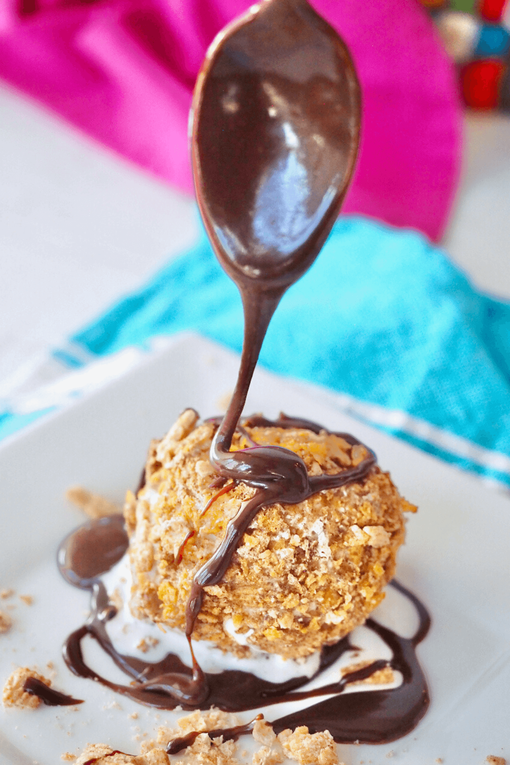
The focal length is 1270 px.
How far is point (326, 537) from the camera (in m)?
0.32
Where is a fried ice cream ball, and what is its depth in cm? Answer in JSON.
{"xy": [273, 554], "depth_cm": 31.4}
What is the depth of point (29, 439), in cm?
38.2
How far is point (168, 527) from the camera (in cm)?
32.2
